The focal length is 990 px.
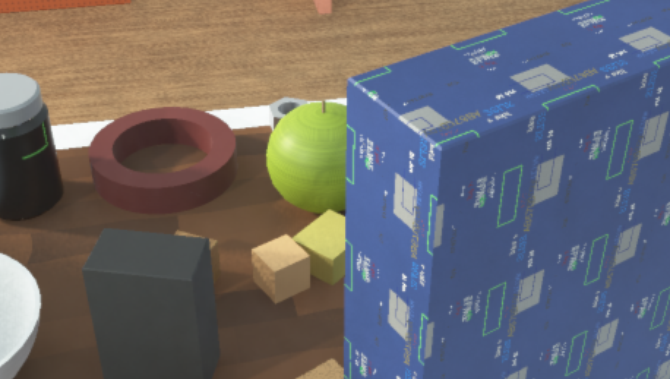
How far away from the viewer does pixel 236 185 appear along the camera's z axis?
2.485 feet

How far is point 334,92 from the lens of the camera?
2626mm

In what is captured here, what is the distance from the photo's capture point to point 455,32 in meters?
2.90

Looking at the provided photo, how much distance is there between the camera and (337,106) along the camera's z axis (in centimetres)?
70.8

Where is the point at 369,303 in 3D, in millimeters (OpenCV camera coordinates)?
(13, 42, 366)

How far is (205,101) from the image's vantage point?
258.8cm

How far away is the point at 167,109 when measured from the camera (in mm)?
800

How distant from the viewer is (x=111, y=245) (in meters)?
0.55

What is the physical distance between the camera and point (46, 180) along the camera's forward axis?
27.94 inches

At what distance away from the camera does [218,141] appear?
2.503 ft
